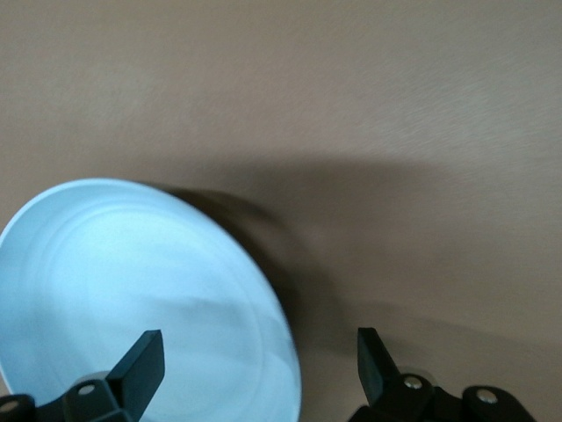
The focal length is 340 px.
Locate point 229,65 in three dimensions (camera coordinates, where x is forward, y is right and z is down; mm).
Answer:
(170, -27, -74)

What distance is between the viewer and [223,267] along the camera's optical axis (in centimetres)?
18.1

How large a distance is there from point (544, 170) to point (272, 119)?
4.72 inches

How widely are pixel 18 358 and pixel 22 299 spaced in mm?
39

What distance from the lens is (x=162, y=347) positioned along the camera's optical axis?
0.150 metres

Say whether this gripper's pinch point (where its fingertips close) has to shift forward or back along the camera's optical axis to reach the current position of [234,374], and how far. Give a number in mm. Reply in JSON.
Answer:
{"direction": "forward", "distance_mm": 27}

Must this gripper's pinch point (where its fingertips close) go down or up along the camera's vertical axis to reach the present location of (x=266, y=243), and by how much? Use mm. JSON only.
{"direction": "up", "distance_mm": 43}

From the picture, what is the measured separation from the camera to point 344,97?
0.156 m

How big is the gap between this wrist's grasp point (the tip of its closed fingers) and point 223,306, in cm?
3.3

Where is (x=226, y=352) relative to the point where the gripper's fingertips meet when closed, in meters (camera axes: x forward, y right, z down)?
(0.027, -0.021, 0.019)

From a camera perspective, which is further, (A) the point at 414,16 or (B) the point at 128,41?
(B) the point at 128,41

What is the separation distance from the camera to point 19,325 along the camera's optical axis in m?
0.219

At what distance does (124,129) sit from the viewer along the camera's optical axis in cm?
19.4

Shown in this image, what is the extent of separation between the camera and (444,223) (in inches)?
5.98

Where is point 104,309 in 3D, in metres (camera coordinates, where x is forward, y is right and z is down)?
(0.212, -0.113, 0.061)

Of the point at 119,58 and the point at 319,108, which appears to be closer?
the point at 319,108

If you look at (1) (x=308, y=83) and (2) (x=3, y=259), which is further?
(2) (x=3, y=259)

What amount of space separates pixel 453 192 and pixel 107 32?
199mm

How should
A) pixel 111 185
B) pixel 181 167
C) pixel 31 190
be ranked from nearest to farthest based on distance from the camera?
pixel 111 185 < pixel 181 167 < pixel 31 190

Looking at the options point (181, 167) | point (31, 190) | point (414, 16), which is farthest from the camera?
point (31, 190)

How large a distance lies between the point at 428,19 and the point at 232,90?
0.094 meters

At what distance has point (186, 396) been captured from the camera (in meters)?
0.202

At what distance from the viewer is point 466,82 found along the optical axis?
5.57 inches

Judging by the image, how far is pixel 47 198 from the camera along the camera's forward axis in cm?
18.2

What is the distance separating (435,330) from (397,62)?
4.87 inches

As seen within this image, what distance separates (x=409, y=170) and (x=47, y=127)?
0.704 ft

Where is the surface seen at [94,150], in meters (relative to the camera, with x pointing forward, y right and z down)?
(0.202, -0.113, -0.037)
